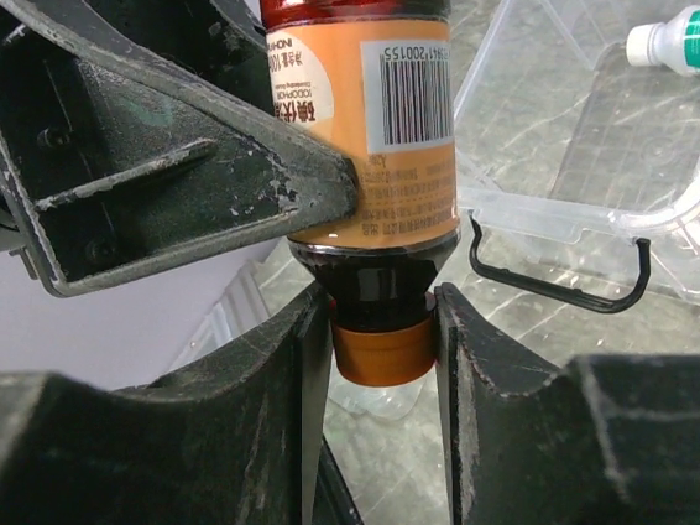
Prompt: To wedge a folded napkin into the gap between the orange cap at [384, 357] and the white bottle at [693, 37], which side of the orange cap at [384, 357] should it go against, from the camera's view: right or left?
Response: right

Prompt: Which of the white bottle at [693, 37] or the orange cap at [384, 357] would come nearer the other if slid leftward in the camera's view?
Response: the white bottle

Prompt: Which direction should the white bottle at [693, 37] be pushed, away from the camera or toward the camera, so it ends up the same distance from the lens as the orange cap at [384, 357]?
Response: toward the camera

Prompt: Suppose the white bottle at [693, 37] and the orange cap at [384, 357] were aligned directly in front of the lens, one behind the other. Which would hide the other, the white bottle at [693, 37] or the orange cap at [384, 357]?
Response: the orange cap

